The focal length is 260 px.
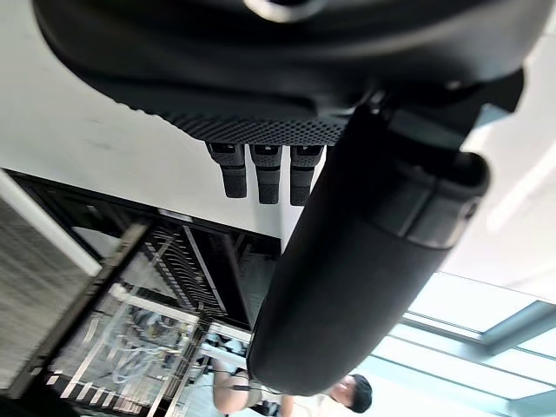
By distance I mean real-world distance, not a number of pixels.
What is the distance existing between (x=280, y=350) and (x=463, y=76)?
2.72 inches

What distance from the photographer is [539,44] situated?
21.1cm

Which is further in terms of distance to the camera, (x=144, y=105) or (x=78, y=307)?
(x=78, y=307)

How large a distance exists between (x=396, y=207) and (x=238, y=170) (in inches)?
5.28

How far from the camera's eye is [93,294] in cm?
38.3

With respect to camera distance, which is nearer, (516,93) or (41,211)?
(516,93)

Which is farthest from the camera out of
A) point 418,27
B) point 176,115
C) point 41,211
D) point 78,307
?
point 41,211

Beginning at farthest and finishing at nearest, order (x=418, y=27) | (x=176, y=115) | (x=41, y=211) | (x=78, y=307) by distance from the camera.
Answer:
(x=41, y=211)
(x=78, y=307)
(x=176, y=115)
(x=418, y=27)

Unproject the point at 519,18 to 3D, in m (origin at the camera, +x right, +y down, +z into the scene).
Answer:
(0.034, -0.030, 0.038)

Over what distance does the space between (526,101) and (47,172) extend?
673 mm

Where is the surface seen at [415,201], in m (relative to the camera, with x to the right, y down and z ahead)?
(0.020, -0.003, 0.042)

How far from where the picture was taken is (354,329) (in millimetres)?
56

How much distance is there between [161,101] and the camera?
5.4 cm

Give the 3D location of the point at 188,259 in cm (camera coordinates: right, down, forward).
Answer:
(-21.4, 8.2, 54.2)

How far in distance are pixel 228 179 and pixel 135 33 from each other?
0.131 m

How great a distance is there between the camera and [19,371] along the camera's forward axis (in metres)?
0.315

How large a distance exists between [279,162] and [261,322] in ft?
0.340

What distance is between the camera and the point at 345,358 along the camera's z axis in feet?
0.206

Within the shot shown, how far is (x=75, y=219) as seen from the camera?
55.1cm

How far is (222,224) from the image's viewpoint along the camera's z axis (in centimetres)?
41.9

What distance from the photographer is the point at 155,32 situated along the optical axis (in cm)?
4.0

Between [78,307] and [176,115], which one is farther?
[78,307]

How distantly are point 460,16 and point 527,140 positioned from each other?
33.8 centimetres
